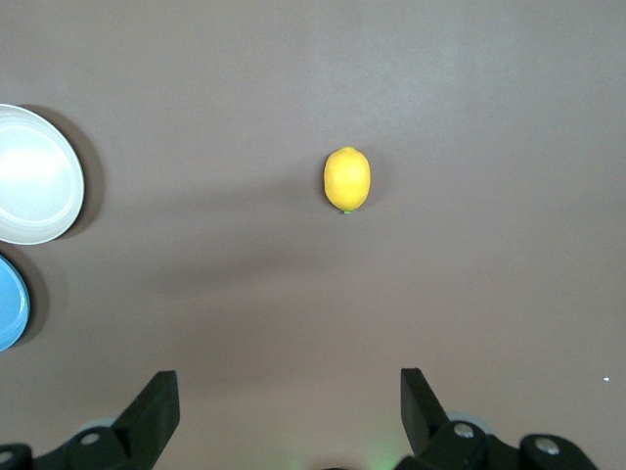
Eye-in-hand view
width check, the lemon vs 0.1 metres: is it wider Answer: No.
